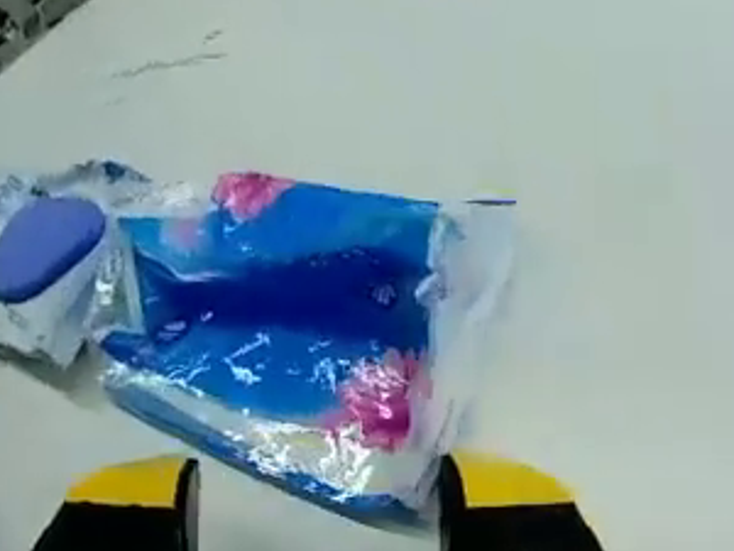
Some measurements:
Is point column 289, row 33 nearer the camera than point column 343, row 52, or is it the reverse?
Answer: point column 343, row 52
Is point column 404, row 329 nearer the camera than point column 69, row 50, or is it the reverse?
Answer: point column 404, row 329
Is point column 373, row 503 nearer the camera than point column 541, row 314, or is it the reverse?
Answer: point column 373, row 503
